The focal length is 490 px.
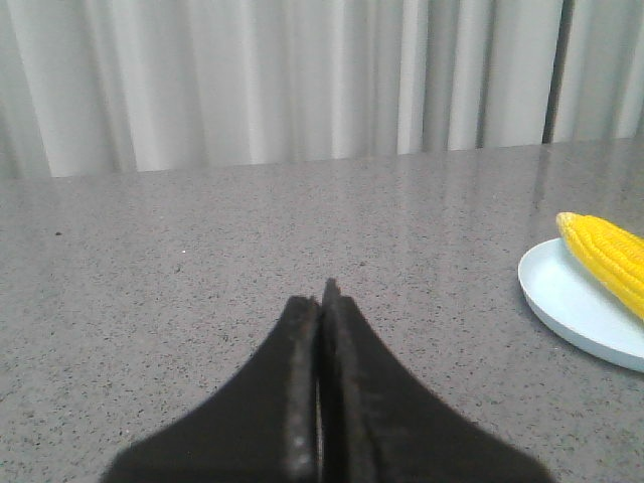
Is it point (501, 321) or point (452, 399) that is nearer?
point (452, 399)

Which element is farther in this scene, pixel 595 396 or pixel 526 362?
pixel 526 362

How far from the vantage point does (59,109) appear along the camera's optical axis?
0.716m

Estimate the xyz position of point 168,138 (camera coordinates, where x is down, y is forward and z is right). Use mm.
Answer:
(-123, 753, -235)

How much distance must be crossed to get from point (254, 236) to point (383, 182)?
22.6cm

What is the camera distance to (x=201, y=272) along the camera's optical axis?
48.1 centimetres

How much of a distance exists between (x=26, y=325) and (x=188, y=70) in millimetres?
443

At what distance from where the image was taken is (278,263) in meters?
0.492

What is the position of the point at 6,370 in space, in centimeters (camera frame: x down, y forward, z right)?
(11.1, 36.4, -23.2)

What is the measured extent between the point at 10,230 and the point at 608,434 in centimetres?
62.0

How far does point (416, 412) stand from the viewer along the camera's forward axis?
0.072 meters

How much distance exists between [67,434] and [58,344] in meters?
0.100

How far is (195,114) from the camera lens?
0.757 metres

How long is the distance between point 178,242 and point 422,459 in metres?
0.513

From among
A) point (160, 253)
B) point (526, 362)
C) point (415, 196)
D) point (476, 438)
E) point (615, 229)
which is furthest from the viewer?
point (415, 196)

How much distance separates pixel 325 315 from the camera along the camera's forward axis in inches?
4.57

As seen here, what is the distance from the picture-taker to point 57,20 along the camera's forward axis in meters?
0.675

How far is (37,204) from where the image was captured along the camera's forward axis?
2.151 feet

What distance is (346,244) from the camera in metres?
0.524

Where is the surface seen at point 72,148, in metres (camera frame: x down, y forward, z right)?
(-0.106, 0.743, -0.374)

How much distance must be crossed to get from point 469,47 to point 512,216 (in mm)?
310

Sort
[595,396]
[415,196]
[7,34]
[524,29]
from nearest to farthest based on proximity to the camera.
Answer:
[595,396]
[415,196]
[7,34]
[524,29]

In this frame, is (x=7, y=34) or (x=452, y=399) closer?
(x=452, y=399)
